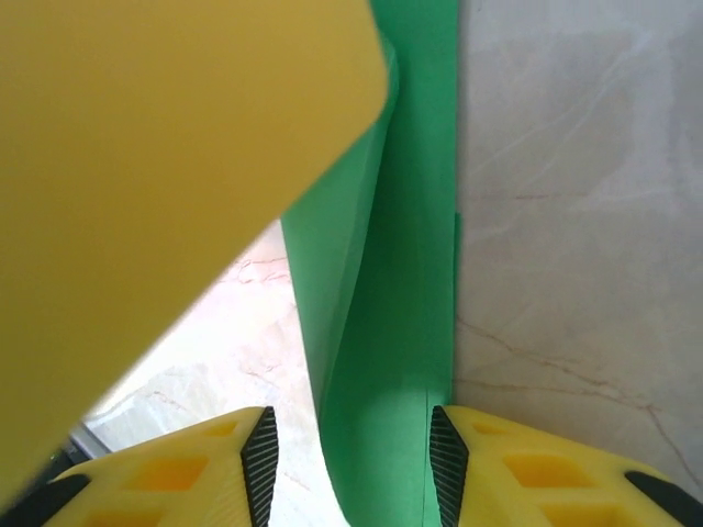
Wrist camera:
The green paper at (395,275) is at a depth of 93 mm.
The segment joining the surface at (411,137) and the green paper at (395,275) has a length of 29 mm.
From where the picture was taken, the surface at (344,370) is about 112 mm away.
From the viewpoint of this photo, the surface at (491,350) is 84 mm away.
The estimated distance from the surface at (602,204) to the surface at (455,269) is 28 mm.
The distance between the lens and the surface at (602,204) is 64 mm.
